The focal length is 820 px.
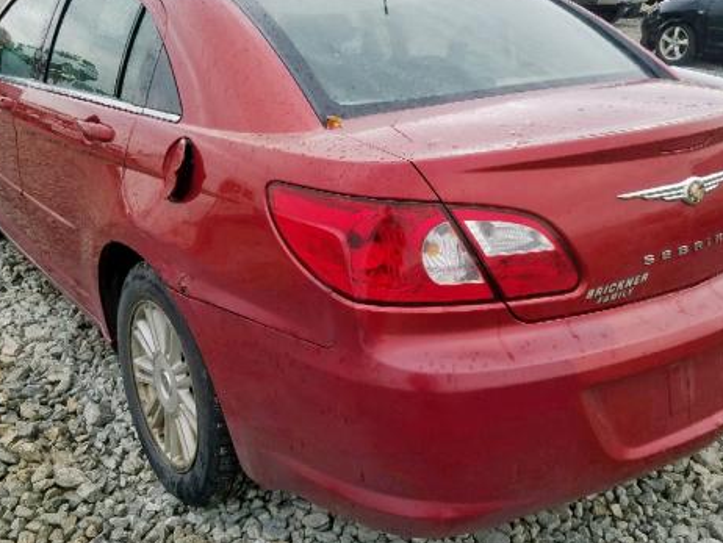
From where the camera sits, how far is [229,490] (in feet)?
7.65

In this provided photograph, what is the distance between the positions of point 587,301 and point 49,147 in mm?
2013

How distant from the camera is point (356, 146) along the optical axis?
67.4 inches

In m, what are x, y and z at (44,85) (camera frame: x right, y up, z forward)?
(-1.17, 0.69, 3.03)

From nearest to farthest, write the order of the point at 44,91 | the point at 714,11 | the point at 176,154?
the point at 176,154 → the point at 44,91 → the point at 714,11

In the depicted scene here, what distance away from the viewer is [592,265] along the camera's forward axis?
1663 millimetres

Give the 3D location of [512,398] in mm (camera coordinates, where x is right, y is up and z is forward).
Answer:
(291, -243, 1582)

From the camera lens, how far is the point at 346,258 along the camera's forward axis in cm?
162

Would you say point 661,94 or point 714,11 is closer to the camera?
point 661,94

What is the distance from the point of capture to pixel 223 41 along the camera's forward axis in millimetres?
2089

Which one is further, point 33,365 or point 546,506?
point 33,365

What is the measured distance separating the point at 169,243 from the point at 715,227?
51.7 inches

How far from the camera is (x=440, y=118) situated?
6.19ft

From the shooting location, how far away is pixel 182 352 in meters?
2.26

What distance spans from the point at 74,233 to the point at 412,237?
1.58 metres

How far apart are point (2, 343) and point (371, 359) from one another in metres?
2.46

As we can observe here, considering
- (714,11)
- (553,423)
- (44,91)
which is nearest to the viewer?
(553,423)

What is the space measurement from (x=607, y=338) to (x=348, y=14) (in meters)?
1.22

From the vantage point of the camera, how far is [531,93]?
2133mm

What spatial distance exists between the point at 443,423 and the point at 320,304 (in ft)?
1.11

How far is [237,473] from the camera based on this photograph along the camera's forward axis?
2.25 m

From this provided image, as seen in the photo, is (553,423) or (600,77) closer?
(553,423)

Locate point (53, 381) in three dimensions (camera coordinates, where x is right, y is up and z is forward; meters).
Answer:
(-1.19, -0.42, 3.21)
